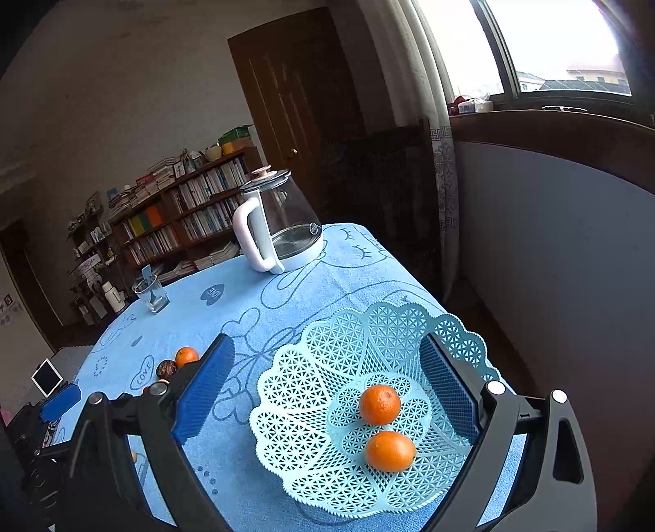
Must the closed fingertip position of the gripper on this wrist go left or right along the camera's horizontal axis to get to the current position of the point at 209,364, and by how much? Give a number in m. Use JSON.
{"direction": "left", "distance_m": 0.047}

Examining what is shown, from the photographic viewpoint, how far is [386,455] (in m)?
0.149

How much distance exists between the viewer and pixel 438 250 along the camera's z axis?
110.1 cm

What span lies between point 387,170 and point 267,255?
0.978 metres

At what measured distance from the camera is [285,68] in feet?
4.674

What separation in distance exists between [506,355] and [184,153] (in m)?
2.354

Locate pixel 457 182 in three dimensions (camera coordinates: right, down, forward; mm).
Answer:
(583, -374, 944)

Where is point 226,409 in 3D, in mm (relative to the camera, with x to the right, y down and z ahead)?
(-120, 175, 257)

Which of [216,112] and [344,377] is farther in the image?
[216,112]

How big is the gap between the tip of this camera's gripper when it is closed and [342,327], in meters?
0.152

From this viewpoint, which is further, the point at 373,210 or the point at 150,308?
the point at 373,210

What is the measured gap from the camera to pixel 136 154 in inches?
64.57

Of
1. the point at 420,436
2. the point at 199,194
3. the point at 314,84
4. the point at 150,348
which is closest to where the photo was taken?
the point at 420,436

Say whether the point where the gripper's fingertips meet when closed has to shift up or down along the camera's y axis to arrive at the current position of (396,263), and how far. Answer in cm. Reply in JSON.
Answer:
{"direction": "up", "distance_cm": 4.5}

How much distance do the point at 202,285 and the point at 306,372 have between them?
427mm

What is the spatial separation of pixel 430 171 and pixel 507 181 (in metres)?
0.382

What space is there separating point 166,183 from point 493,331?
7.635ft

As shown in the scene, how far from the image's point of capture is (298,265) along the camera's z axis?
0.503m

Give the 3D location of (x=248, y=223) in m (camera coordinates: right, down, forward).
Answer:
(-0.143, -0.083, 0.451)

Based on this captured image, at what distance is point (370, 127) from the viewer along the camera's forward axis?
1.430 m

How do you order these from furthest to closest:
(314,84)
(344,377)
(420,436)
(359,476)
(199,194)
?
(199,194) > (314,84) > (344,377) > (420,436) > (359,476)

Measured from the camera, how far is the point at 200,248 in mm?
1983

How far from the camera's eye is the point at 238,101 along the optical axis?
154.5 centimetres

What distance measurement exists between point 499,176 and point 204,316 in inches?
36.48

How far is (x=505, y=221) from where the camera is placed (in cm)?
68.3

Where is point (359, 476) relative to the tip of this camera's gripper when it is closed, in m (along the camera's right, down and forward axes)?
(0.028, 0.140, 0.027)

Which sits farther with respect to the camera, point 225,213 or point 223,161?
point 225,213
